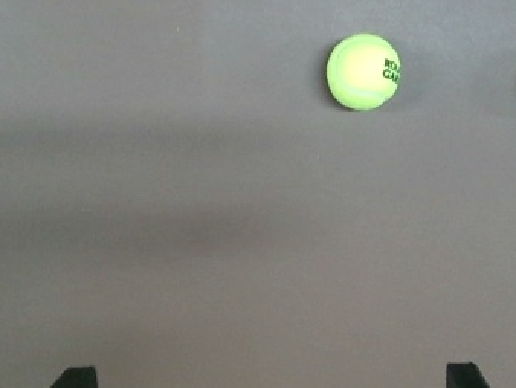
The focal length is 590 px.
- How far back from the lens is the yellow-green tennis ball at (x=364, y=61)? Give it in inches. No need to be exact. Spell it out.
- Twenty inches
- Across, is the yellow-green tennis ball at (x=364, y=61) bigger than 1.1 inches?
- Yes
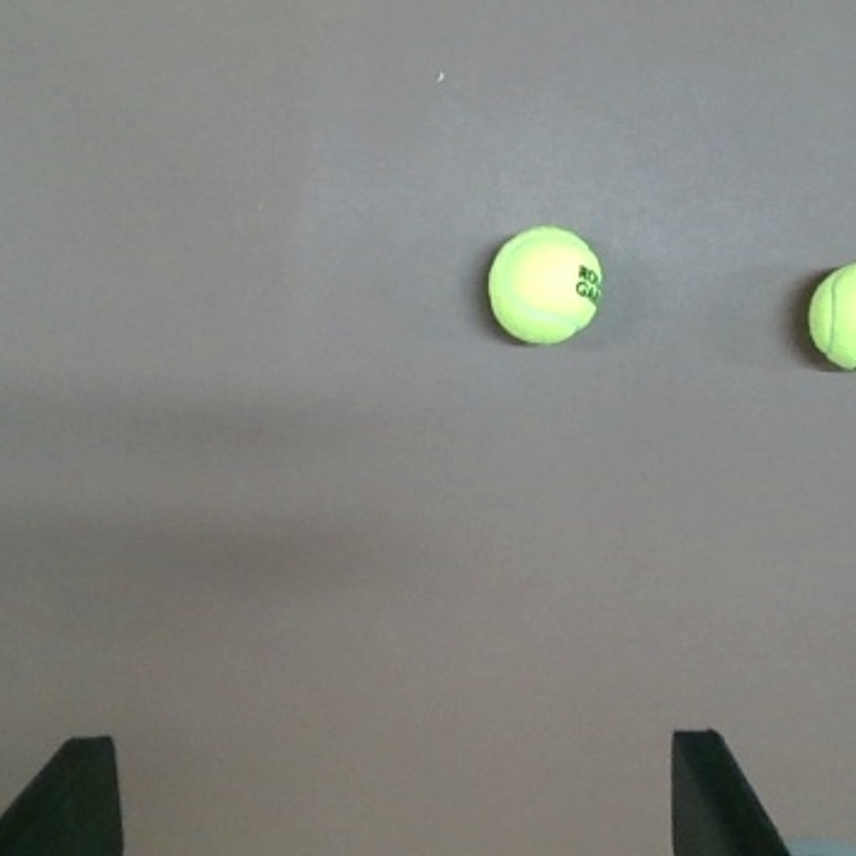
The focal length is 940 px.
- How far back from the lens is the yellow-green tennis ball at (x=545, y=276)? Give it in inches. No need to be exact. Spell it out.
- Twenty-one inches
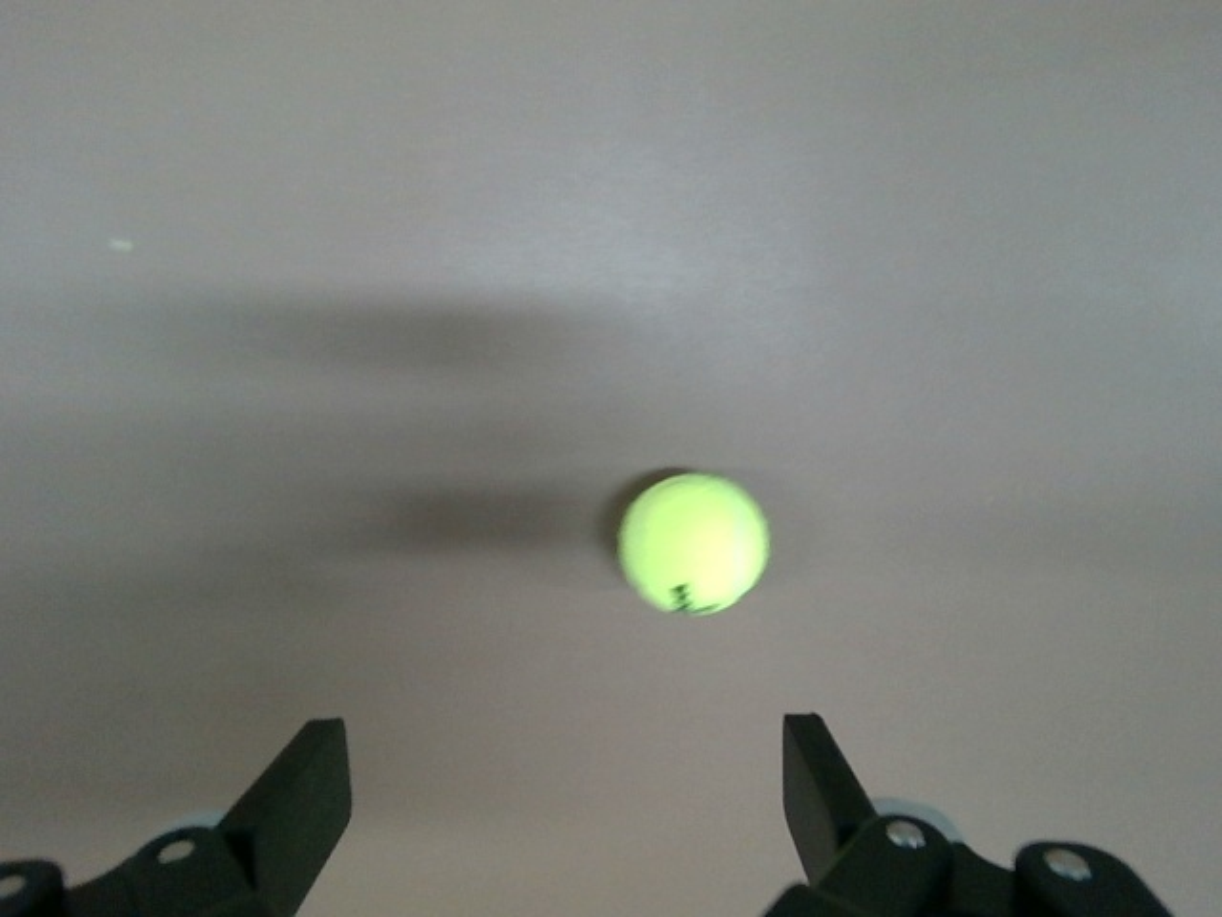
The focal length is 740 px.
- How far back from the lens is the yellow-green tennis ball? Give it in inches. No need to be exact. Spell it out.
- Thirteen inches
